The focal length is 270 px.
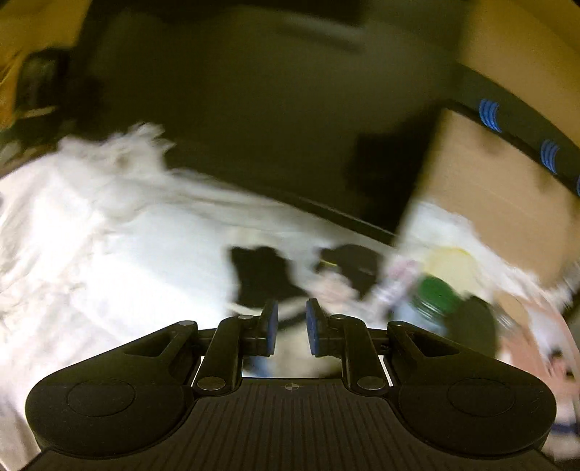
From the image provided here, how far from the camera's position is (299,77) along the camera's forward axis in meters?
0.282

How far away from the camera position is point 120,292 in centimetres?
24.0

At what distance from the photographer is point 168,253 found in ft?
0.928

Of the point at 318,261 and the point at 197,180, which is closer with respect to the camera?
the point at 318,261

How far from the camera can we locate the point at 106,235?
27.4 cm

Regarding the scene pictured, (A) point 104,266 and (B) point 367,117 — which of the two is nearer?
(A) point 104,266

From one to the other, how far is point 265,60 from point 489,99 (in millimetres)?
349

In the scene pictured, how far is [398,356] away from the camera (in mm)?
78

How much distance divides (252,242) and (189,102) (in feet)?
0.710

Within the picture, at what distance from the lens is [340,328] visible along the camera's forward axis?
3.86 inches

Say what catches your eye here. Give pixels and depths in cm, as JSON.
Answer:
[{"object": "dark monitor", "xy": [254, 109], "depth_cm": 31.3}]

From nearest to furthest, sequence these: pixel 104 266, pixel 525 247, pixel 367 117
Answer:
pixel 104 266 < pixel 367 117 < pixel 525 247

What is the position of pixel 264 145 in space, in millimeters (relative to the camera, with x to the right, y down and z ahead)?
(-41, -124, 335)

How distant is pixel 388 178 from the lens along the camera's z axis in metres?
0.318

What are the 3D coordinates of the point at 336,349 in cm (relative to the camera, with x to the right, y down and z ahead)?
(1.5, 4.0, 9.4)

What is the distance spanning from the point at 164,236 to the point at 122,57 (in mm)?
314

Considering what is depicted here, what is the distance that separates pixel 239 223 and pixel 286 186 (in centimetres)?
9.3

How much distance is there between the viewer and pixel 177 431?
0.041 meters
